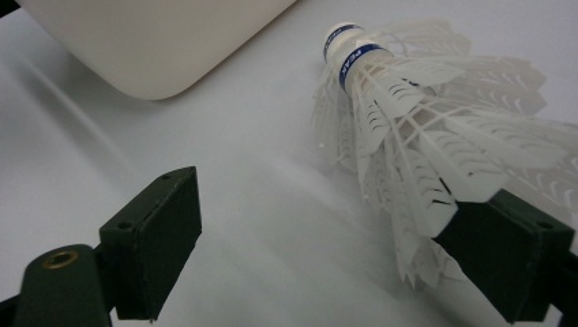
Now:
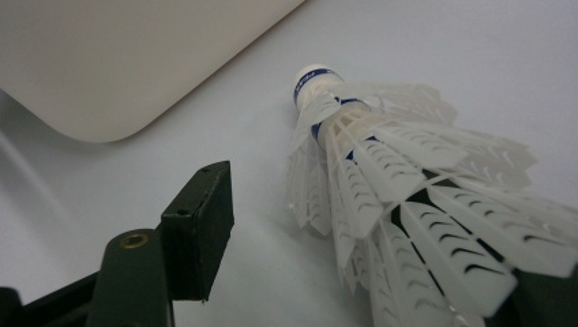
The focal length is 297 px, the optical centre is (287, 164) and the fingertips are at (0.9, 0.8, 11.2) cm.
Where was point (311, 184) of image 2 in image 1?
[341, 130]
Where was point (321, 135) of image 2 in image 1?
[347, 85]
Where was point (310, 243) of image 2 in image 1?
[341, 178]
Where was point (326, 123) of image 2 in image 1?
[351, 72]
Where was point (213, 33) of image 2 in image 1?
out of view
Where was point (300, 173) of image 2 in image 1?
[330, 120]
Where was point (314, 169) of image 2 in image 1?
[344, 117]
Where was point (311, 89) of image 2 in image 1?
[338, 44]
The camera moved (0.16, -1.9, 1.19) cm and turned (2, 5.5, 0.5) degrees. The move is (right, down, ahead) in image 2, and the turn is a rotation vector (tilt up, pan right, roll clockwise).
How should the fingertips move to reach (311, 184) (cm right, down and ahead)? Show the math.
Same point in image 1: (341, 130)
Lens distortion: small
With the camera's turn undone = (341, 130) rotated by (-2, -5.5, -0.5) degrees = (312, 140)
Shift in y = 140 - 184 = -44 px
Pixels from centre = 140 - 164 = -24 px
Depth = (focal length * move down - pixels from centre * move ahead) / shift = (297 * (-1.9) - (-24) * 1.19) / (-44) = (-564.3 - (-28.56)) / (-44) = -535.74 / (-44) = 12.2 cm
Right of the camera = (x - centre x) * depth / focal length = (311 - 287) * 12.2 / 297 = 1.0 cm
Down from the camera = (y - centre y) * depth / focal length = (184 - 164) * 12.2 / 297 = 0.8 cm
Offset = (right, down, depth) - fingertips = (1.0, 0.8, 12.2) - (0.9, 0.8, 11.2) = (0.1, 0.0, 1.0) cm
Is that point where the fingertips would close? maybe
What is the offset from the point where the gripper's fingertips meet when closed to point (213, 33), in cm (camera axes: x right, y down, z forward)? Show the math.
Same point in image 1: out of view, so can't triangulate
Depth ≈ 16.0 cm
Right of the camera = (x - centre x) * depth / focal length = (213 - 287) * 16.0 / 297 = -4.0 cm
Down from the camera = (y - centre y) * depth / focal length = (33 - 164) * 16.0 / 297 = -7.1 cm
Offset = (right, down, depth) - fingertips = (-4.0, -7.1, 16.0) - (0.9, 0.8, 11.2) = (-4.9, -7.9, 4.8) cm
Is that point where the fingertips would close? no
